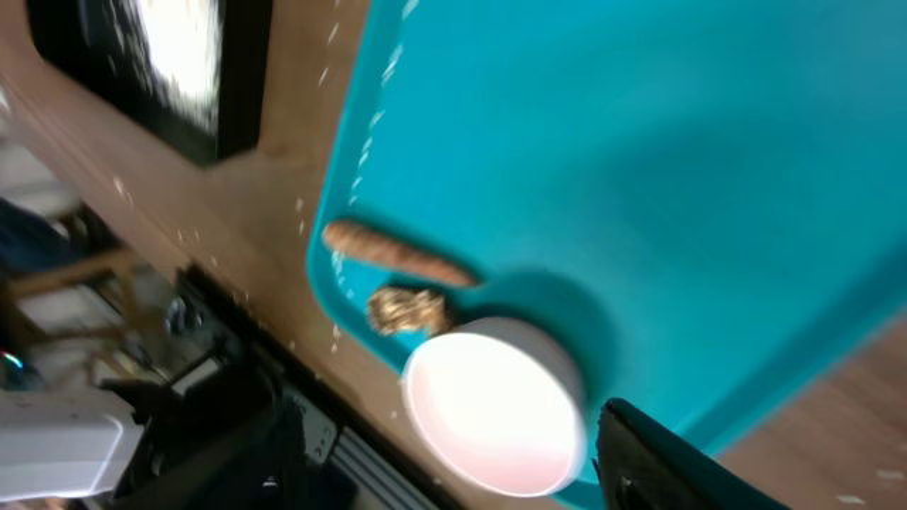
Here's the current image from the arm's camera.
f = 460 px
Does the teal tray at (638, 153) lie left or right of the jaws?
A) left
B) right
B
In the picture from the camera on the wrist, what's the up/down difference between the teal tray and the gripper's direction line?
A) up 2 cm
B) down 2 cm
A
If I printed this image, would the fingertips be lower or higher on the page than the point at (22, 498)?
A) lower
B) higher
B
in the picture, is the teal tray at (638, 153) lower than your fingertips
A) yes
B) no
B
